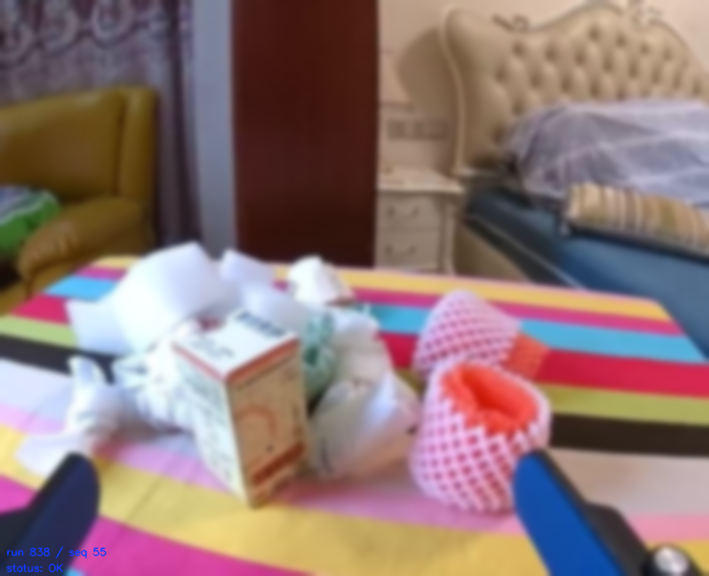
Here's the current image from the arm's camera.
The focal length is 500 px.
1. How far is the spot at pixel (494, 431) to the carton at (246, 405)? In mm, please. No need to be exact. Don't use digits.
One hundred thirty millimetres
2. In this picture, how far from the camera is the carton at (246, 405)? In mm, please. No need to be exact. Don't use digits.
Two hundred forty-seven millimetres
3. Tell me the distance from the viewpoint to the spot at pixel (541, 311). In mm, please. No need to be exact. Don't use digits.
Five hundred forty-three millimetres
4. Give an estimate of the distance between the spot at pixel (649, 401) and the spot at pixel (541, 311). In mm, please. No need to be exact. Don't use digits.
One hundred eighty-eight millimetres
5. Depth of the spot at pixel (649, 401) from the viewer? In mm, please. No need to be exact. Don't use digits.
Three hundred seventy-four millimetres
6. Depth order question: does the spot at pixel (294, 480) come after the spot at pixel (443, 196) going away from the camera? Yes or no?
No
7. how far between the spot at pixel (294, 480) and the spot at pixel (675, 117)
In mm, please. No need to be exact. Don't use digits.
Two thousand ninety-four millimetres
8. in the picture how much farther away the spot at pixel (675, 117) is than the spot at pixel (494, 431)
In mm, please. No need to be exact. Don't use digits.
One thousand four hundred four millimetres
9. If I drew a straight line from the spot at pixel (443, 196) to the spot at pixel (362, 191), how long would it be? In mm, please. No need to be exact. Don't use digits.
Nine hundred sixty-six millimetres
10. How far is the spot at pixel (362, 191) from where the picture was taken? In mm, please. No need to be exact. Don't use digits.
Nine hundred forty-five millimetres
